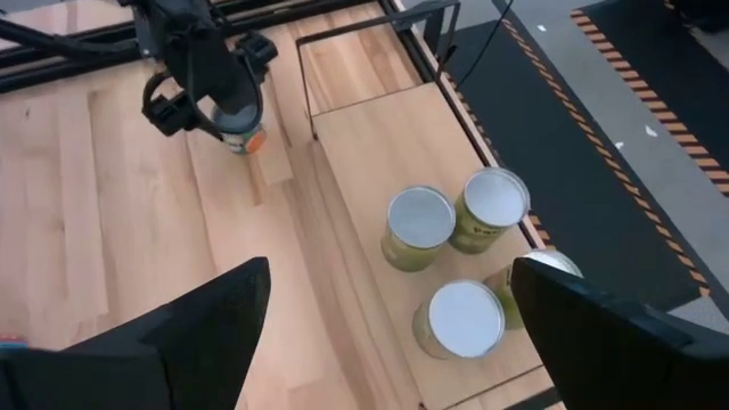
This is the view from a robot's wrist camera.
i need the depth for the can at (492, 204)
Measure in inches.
around 15.0 in
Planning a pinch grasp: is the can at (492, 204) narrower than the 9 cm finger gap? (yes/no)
yes
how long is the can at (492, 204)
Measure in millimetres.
around 106 mm
